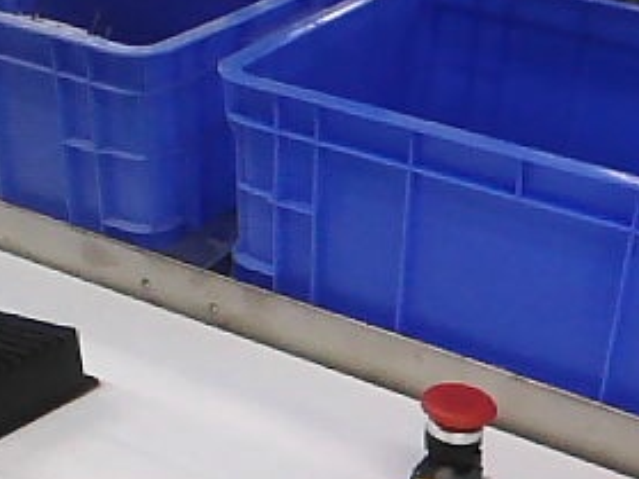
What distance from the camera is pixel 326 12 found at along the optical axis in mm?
819

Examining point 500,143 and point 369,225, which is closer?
point 500,143

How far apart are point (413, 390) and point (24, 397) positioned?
235mm

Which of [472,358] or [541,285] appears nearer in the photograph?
[541,285]

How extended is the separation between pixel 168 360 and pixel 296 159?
153mm

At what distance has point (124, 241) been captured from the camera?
81.5cm

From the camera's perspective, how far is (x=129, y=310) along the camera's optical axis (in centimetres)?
78.9

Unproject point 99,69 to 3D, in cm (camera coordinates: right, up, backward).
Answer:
(-14.3, 11.0, -75.6)

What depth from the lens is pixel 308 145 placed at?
69.5 cm

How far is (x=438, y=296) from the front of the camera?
0.694 m

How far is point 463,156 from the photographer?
0.641 metres

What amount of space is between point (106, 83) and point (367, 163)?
195 millimetres

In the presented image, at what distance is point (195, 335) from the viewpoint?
0.765m

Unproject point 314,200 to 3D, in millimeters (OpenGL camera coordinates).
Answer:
(-3, 24, -712)

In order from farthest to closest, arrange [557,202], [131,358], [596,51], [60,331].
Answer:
[596,51]
[131,358]
[60,331]
[557,202]

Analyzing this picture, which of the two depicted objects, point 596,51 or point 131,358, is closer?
point 131,358

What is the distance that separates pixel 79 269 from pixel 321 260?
201mm

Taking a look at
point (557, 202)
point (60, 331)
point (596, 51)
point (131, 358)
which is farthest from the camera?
point (596, 51)

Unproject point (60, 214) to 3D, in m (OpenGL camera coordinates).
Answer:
(-0.187, 0.018, -0.842)

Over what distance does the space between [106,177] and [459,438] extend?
0.360m

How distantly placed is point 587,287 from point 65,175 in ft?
1.273

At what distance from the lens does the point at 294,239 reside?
735 millimetres

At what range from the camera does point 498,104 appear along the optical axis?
946mm
